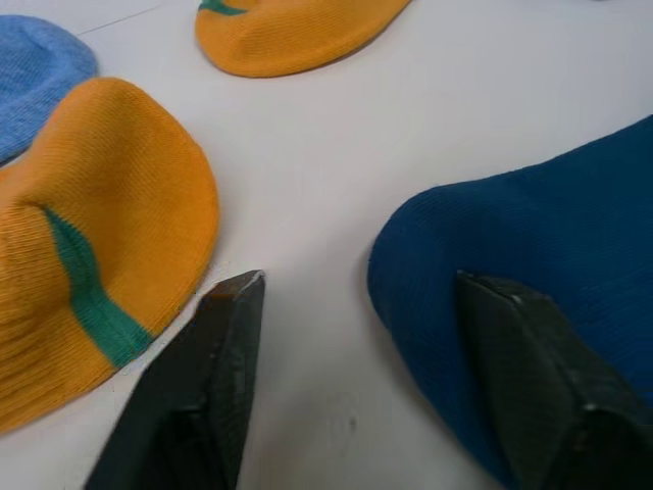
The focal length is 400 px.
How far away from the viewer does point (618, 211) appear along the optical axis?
0.107m

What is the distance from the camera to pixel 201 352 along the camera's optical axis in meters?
0.062

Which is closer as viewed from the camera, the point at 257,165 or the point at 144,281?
the point at 144,281

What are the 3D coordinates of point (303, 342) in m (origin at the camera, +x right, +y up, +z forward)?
(-0.005, -0.023, 0.096)

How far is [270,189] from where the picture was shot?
12.4cm

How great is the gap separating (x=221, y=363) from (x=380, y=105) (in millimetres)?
117

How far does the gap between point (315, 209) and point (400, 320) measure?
46 mm

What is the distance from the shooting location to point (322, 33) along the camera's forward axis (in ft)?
0.539

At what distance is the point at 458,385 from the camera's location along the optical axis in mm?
79

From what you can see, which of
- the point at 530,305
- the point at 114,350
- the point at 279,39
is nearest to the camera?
the point at 530,305

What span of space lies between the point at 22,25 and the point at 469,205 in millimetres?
175

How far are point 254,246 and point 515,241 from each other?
0.219 feet

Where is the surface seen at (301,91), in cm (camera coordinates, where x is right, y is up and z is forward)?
(-0.9, 5.8, 15.4)

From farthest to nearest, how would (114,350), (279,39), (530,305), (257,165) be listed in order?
1. (279,39)
2. (257,165)
3. (114,350)
4. (530,305)

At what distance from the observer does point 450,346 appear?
0.272 feet

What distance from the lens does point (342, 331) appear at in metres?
0.098

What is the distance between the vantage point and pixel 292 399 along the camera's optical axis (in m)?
0.088

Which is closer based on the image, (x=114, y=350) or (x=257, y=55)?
(x=114, y=350)

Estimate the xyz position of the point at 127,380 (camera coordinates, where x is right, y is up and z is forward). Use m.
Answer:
(-0.045, -0.031, 0.091)

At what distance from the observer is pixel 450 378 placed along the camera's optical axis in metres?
0.079

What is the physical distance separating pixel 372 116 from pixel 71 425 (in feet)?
0.411

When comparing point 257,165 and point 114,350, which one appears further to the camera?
point 257,165
